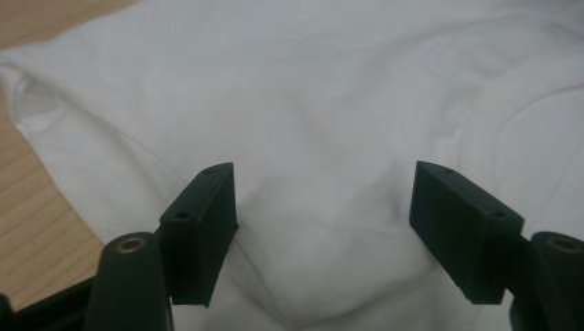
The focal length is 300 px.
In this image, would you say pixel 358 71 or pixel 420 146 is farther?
pixel 358 71

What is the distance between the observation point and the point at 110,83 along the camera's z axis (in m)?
0.154

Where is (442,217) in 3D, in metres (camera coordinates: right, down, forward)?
(0.042, 0.014, 0.083)

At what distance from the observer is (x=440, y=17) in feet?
0.588

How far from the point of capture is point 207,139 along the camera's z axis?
0.454 feet

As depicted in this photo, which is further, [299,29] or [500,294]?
[299,29]

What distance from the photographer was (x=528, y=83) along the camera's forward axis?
6.08 inches

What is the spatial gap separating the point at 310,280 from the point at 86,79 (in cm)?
15.2

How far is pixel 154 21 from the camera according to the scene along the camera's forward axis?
0.177m

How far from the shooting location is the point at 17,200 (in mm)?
124

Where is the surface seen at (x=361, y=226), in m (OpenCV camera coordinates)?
(0.027, 0.024, 0.119)

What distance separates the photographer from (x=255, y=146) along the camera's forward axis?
0.136 m

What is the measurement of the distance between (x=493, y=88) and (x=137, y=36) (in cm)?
19.7

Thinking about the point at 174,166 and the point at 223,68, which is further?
the point at 223,68

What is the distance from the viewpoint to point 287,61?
6.36 inches

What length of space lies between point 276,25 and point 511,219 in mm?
156

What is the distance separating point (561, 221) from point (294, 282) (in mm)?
111
